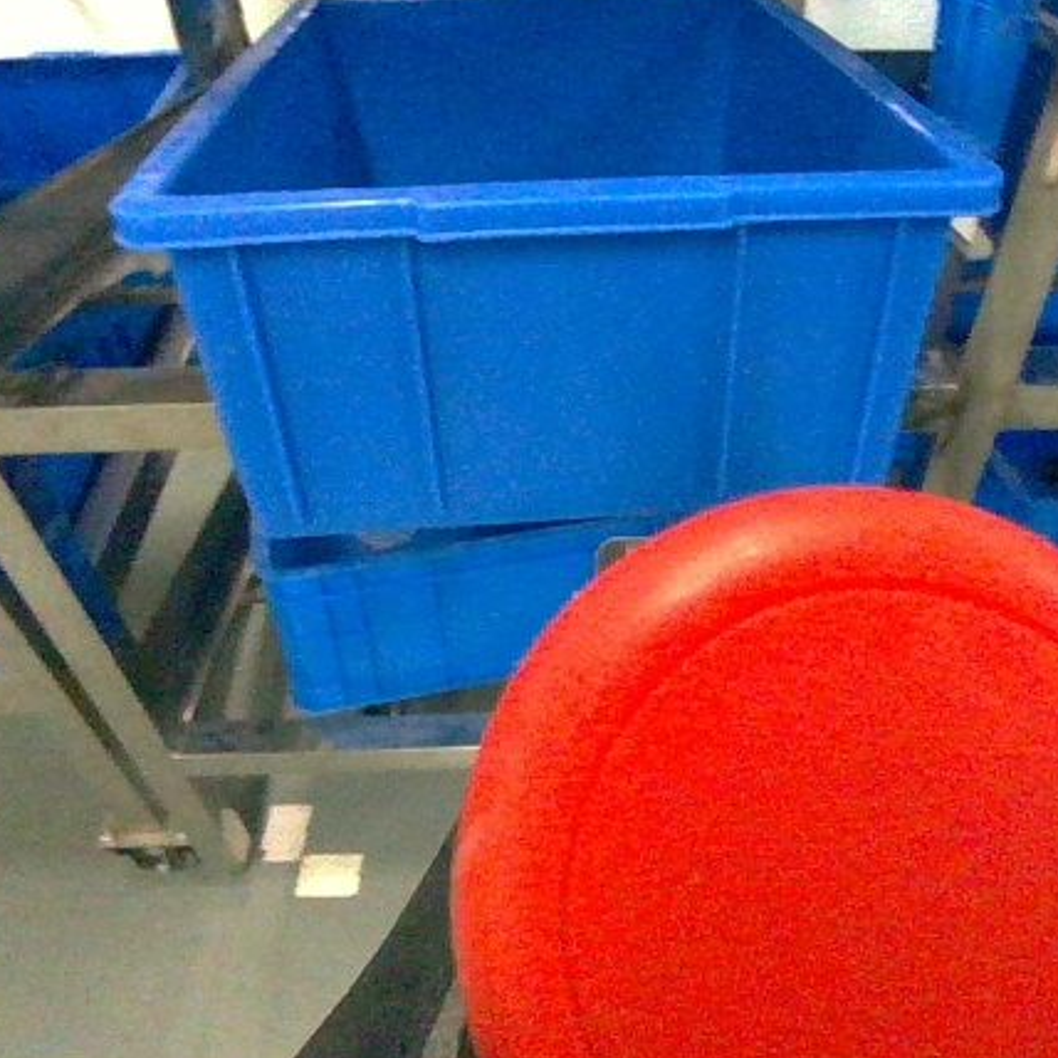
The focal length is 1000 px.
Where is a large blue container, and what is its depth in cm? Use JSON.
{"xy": [525, 258], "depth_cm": 39.8}
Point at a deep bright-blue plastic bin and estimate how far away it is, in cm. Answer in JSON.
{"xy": [426, 614], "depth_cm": 89.3}
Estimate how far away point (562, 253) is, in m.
0.40
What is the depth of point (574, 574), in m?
0.91
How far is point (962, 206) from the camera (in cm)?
39.9
